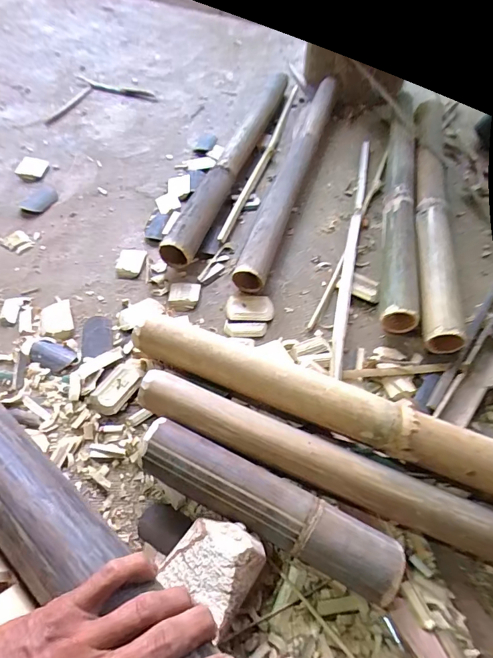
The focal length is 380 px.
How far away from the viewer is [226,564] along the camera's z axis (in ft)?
1.06

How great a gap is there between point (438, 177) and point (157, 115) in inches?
23.32

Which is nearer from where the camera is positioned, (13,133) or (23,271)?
(23,271)

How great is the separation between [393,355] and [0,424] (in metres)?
0.46

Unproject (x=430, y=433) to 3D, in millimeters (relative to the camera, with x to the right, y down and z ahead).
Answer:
(187, 106, 386)

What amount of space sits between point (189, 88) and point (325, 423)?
0.83m

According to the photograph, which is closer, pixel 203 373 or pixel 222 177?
pixel 203 373

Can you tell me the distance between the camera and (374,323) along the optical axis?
554mm

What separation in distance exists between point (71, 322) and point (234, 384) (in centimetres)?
26.3

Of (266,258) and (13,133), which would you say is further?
(13,133)

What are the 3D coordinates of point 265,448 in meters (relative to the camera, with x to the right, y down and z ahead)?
(0.020, 0.124, 0.394)

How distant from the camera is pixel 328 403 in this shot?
1.328 feet

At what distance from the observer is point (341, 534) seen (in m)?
0.34

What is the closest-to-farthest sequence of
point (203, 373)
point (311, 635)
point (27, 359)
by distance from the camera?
point (311, 635) → point (203, 373) → point (27, 359)

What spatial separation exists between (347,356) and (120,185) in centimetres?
51.7

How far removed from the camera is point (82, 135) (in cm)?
80.2

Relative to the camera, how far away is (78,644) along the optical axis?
0.761 feet

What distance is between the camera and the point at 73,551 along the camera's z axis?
0.929ft

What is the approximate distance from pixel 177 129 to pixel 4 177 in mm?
345

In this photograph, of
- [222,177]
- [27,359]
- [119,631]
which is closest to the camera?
[119,631]

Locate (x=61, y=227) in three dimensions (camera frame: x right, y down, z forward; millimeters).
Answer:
(-312, -171, 640)

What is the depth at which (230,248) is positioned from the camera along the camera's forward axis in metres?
0.62

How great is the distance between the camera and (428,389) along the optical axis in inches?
19.00
